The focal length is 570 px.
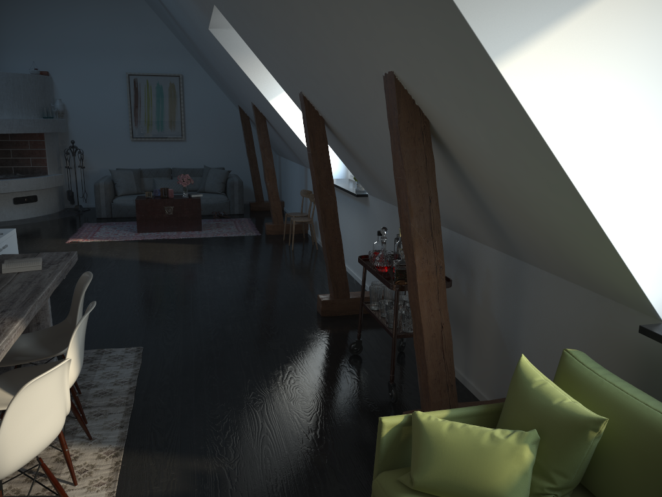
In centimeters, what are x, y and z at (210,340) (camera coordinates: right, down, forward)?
(-92, 70, 439)

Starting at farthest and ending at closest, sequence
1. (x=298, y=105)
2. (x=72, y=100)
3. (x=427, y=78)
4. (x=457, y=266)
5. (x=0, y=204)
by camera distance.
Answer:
(x=72, y=100) > (x=0, y=204) > (x=298, y=105) > (x=457, y=266) > (x=427, y=78)

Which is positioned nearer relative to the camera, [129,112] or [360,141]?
[360,141]

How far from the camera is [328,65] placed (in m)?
3.29

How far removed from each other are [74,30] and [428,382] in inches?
381

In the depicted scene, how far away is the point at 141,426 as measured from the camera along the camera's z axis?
3162mm

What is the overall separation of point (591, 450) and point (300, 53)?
279 centimetres

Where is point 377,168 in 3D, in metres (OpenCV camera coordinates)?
(0.35, -0.60, 4.27)

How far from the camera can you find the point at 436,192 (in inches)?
105

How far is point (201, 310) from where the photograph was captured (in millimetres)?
5039

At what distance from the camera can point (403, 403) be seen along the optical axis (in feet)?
11.3

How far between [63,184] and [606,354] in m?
9.77

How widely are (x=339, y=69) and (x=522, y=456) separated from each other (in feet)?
7.19

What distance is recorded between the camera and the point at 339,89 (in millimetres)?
3480

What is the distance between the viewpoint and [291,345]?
14.1 ft

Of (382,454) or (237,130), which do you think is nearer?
(382,454)

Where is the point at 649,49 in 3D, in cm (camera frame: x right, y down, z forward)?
(103, -64, 185)

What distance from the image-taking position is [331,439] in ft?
10.0

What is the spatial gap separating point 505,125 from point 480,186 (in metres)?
0.71

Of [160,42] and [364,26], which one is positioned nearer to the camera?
[364,26]

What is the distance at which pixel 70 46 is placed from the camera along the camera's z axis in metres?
9.96

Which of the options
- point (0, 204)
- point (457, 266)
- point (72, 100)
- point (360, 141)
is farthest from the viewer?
point (72, 100)

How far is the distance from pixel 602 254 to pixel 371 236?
11.3 ft
